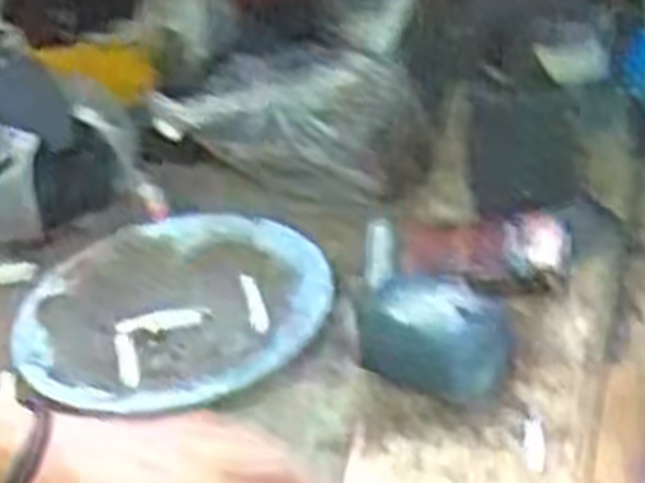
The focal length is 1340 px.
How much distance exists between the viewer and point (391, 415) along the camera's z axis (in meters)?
0.739

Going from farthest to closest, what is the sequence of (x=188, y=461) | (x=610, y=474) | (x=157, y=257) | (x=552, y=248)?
(x=157, y=257), (x=552, y=248), (x=610, y=474), (x=188, y=461)

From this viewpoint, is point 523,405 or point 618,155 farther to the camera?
point 618,155

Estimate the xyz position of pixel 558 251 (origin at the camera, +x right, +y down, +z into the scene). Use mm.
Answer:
(139, 6, 786)

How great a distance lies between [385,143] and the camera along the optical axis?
0.894 m

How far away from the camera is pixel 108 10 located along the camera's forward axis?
3.522ft

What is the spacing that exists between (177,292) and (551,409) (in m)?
0.272

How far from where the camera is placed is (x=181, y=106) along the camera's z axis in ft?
3.081

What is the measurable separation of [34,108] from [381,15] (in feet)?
0.857

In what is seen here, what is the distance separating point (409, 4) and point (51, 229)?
1.021 feet

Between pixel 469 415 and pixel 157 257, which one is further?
pixel 157 257

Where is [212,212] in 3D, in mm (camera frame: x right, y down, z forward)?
(-72, -19, 896)

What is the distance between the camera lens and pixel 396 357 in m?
0.749

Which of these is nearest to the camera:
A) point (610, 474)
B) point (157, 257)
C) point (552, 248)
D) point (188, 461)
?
point (188, 461)

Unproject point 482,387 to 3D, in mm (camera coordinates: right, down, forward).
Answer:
(88, 80, 733)

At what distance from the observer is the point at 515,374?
735mm

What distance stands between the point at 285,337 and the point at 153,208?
165mm

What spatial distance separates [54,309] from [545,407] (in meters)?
0.330

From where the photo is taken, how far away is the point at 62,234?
944 mm

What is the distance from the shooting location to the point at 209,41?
102.9 cm

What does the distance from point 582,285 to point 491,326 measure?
8.6cm

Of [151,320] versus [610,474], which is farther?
[151,320]

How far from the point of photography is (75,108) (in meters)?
0.978
